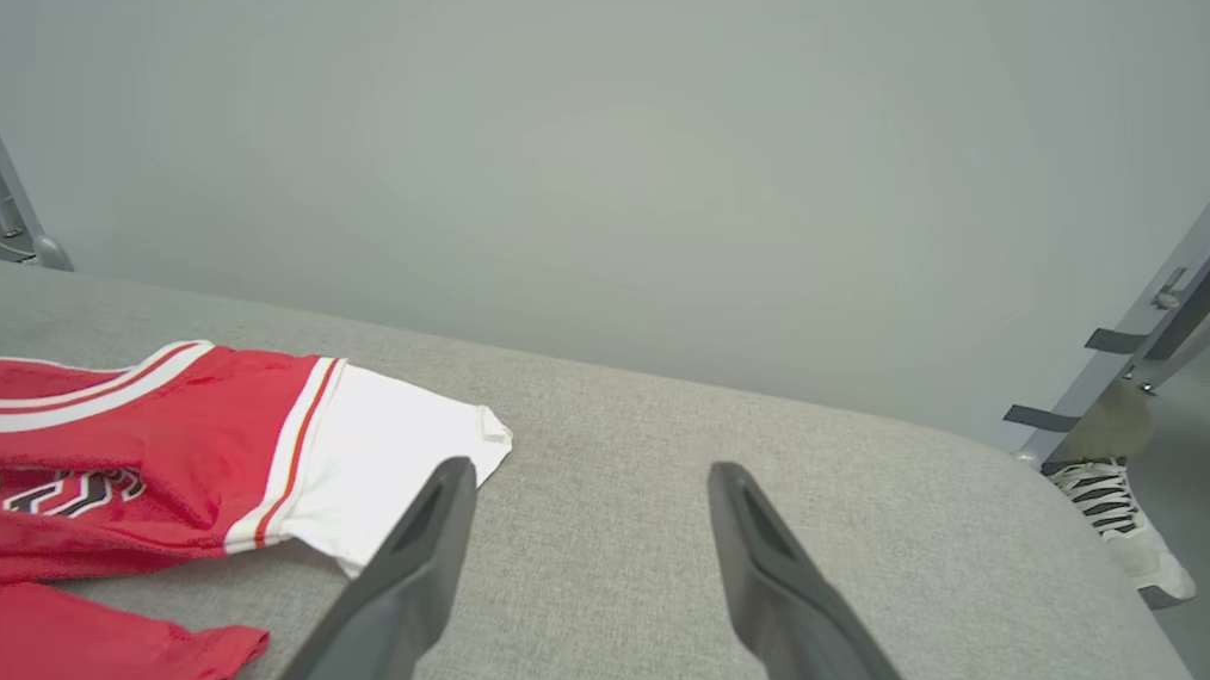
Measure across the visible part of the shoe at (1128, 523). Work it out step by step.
True size ≈ 17.9 cm
Edges: (1080, 462), (1187, 598)
Apparent size = √((1187 − 1080)² + (598 − 462)²) = 173 px
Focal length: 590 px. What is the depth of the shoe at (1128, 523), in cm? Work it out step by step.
Distance = focal length × true size / apparent size = 590 × 17.9 / 173 = 61.0 cm
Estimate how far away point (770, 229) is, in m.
0.505
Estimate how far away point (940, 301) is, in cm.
50.8
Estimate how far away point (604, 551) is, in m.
0.278
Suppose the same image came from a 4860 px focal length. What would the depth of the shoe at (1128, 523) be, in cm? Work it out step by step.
Distance = focal length × true size / apparent size = 4860 × 17.9 / 173 = 502.9 cm
